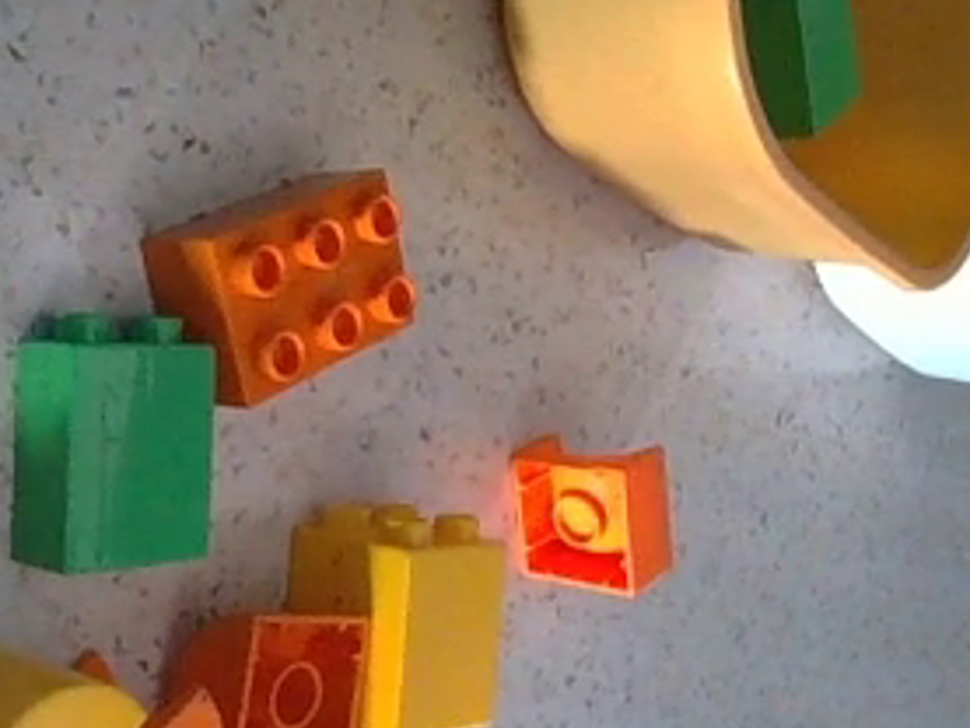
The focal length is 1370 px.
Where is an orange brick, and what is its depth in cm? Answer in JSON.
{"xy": [292, 285], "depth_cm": 24.7}
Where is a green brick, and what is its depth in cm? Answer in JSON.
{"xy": [800, 33], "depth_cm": 35.0}
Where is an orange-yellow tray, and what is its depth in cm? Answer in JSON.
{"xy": [740, 201], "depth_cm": 30.8}
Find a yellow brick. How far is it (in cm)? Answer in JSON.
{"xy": [407, 617], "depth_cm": 26.0}
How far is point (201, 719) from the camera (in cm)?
22.4
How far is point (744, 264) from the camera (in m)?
0.410
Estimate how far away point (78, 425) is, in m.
0.222
